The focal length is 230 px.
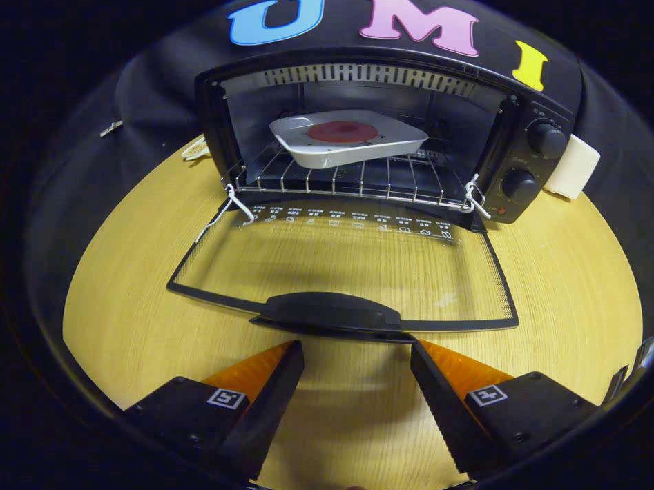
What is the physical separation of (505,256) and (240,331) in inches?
10.55

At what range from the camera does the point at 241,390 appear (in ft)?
0.26

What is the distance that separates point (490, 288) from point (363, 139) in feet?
0.66

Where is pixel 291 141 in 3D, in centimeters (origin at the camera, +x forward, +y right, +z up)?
(19.6, -3.7, 11.3)

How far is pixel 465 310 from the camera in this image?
0.490ft

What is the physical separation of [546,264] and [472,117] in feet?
0.72

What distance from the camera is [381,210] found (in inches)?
9.08

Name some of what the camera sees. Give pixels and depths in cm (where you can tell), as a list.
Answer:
- wire rack (353, 180)
- white plate (347, 139): 19.8 cm
- black toaster oven (525, 169): 14.0 cm
- white box (573, 167)

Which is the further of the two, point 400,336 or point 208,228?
point 208,228

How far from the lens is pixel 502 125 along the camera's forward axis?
0.12m

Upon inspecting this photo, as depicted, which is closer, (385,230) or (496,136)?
(496,136)

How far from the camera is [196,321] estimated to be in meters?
0.16

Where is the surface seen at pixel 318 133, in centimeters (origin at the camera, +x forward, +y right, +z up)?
(21.0, -1.3, 13.3)

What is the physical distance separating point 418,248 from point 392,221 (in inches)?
1.70

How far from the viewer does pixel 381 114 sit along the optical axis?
0.788 ft

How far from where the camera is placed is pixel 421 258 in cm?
18.8

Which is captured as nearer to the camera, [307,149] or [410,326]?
[410,326]

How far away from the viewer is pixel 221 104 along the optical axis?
5.68 inches
